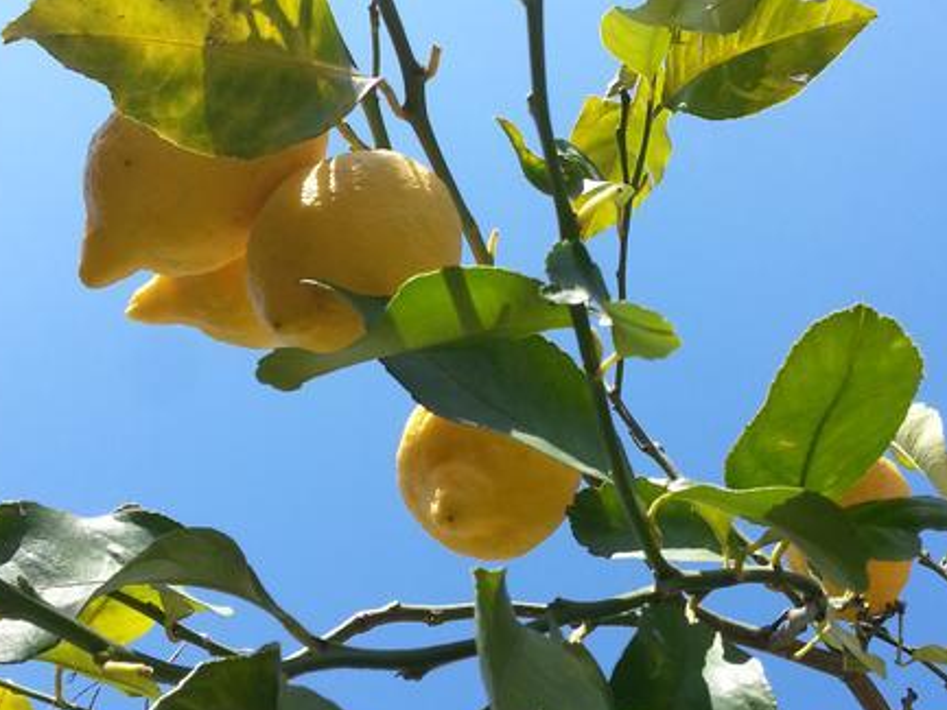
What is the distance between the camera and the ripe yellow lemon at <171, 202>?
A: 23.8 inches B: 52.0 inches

A

